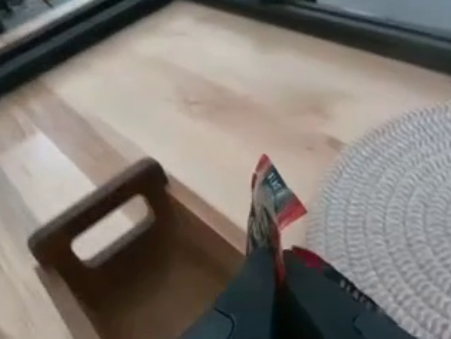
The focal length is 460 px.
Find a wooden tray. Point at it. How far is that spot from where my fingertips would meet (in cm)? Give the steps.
Where the fingertips would meet: pixel (272, 265), depth ~ 10.9 cm
Wooden tray: pixel (148, 284), depth ~ 23.8 cm
Ahead = object depth - fingertip depth = 23.8 - 10.9 = 12.9 cm
Right of the fingertips ~ -5.1 cm
Down from the fingertips ~ 3.2 cm
Straight-line distance = sqrt(ahead**2 + right**2 + down**2) = sqrt(12.9**2 + (-5.1)**2 + 3.2**2) = 14.2 cm
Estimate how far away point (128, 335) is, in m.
0.224
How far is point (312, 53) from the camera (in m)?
0.382
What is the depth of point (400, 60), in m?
0.341
